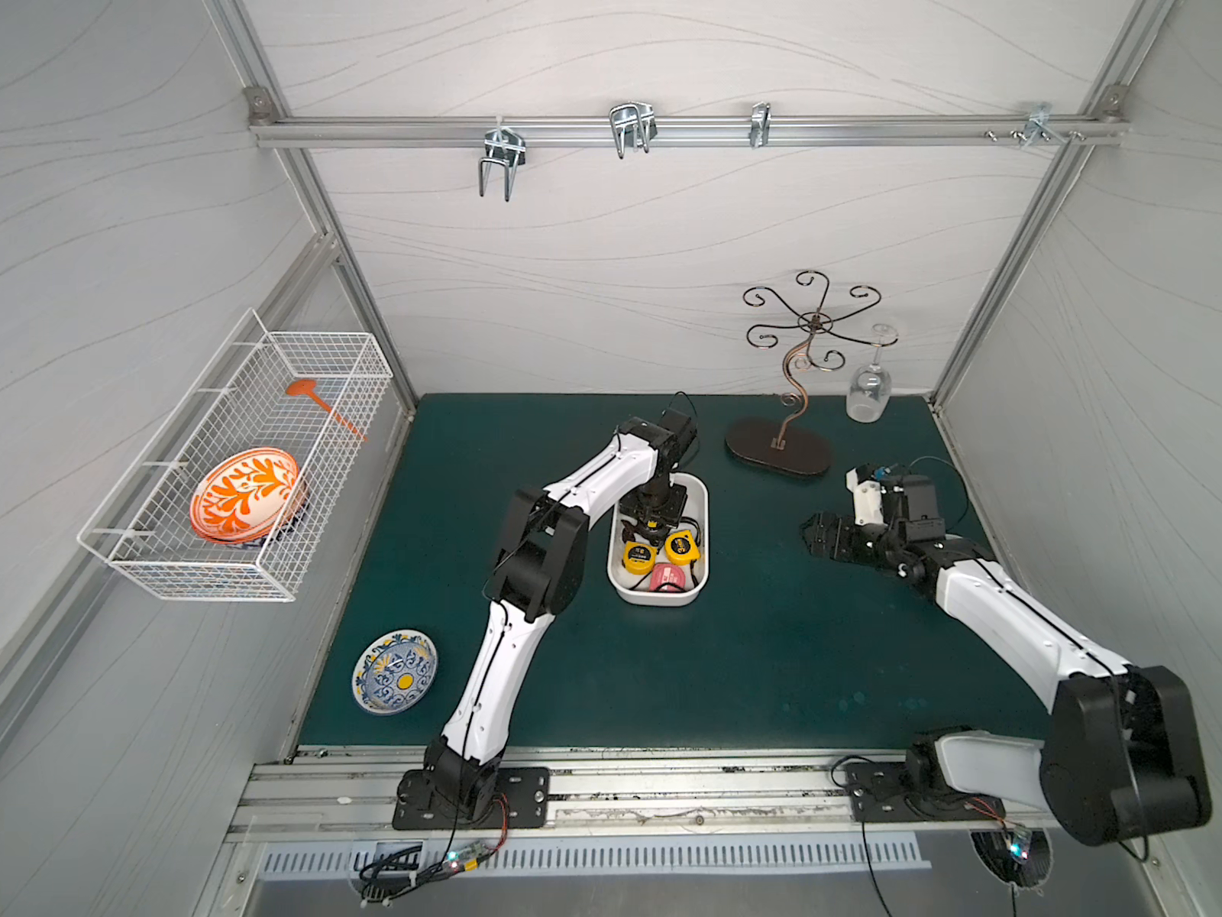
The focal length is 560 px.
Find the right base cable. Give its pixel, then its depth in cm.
(838, 761), 76.3 cm
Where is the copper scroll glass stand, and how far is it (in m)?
(758, 442), 1.136 m
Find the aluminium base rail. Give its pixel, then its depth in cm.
(887, 783), 76.3 cm
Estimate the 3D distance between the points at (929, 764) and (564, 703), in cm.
49.4
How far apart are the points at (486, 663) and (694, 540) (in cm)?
44.8
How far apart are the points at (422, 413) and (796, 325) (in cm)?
80.8
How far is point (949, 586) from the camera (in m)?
0.599
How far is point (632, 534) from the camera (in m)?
0.996
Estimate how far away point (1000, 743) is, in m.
0.576
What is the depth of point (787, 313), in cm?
93.6
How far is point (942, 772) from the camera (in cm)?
64.5
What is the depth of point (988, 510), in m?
1.116
